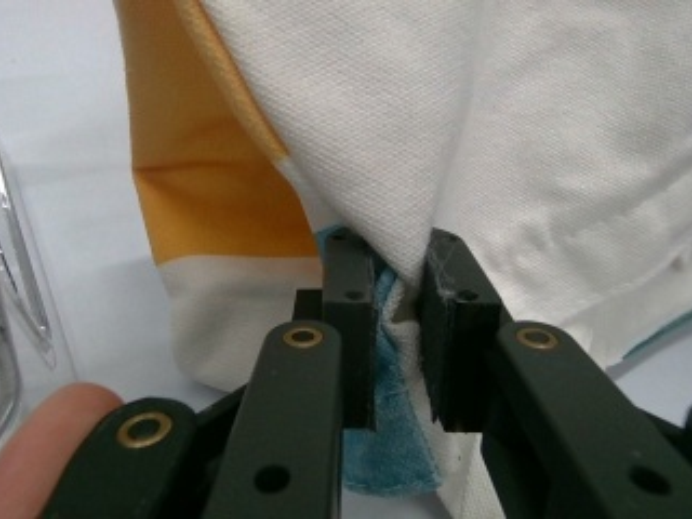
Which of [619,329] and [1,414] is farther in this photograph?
[619,329]

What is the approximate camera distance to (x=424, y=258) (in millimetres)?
95

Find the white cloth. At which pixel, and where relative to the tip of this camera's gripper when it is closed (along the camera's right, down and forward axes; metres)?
[405, 130], offset (0.003, -0.028, -0.016)

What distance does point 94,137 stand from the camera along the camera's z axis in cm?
20.1

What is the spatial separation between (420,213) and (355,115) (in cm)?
2.3

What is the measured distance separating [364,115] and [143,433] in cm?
6.7

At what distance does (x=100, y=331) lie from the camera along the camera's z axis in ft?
0.488

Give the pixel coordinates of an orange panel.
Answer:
[200, 184]

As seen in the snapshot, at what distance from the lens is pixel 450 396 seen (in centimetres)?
8.1

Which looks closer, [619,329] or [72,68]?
[619,329]

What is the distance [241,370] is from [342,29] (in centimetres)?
10.0

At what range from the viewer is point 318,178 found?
0.091 m

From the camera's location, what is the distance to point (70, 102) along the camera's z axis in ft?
0.699

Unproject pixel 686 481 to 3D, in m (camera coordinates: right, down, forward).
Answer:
(0.035, 0.023, 0.048)

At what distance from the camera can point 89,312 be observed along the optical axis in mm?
152

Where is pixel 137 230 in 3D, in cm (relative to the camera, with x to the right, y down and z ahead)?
(-7.8, -1.1, 17.5)

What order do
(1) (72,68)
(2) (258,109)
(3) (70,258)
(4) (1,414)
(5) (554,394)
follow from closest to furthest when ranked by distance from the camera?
1. (5) (554,394)
2. (2) (258,109)
3. (4) (1,414)
4. (3) (70,258)
5. (1) (72,68)

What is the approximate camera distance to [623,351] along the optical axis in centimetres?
17.3

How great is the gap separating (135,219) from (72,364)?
6.0 centimetres
